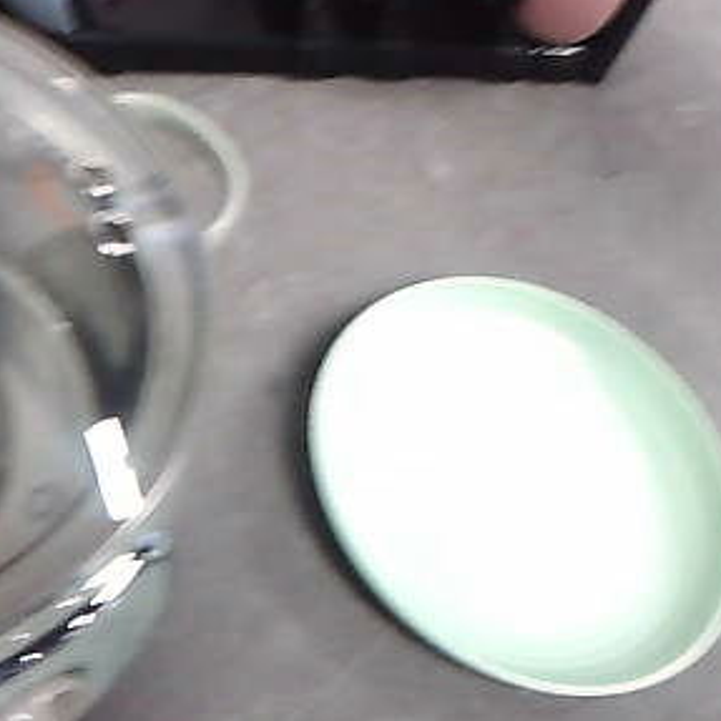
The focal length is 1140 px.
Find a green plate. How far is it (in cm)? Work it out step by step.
Position in the image: (531, 488)
Edge pixels: (358, 317), (697, 656)
Size in pixels = √((697 − 358)² + (656 − 317)²) = 479 px
Physical size ≈ 20.8 cm
Depth = focal length × physical size ÷ size in pixels = 1140 × 20.8 ÷ 479 = 49.5 cm
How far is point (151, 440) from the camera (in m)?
0.326
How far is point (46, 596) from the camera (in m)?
0.292
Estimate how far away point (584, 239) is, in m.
0.641
